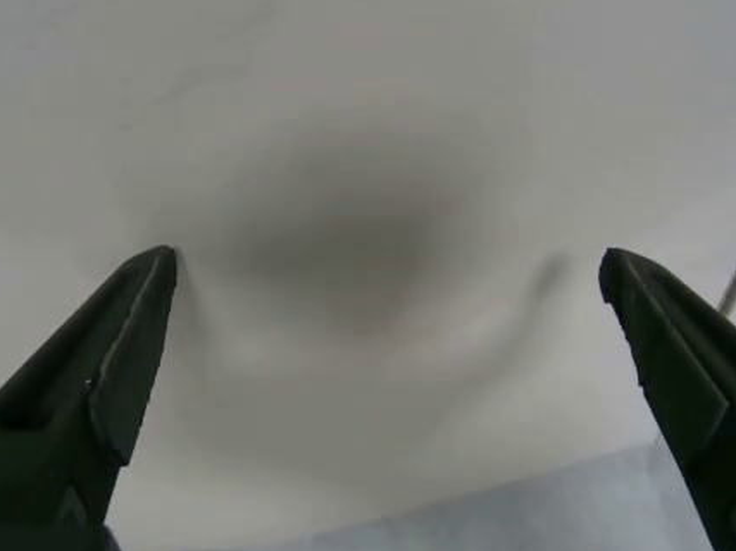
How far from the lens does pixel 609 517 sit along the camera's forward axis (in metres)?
0.579

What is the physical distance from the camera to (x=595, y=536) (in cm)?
57.6

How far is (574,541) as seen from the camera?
58.1 cm

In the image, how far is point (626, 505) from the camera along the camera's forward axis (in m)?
0.577

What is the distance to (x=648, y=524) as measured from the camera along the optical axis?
0.564m

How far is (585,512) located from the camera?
23.17 inches

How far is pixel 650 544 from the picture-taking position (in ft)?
1.825

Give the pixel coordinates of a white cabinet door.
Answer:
(354, 124)

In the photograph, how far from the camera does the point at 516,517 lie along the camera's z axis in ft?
2.002
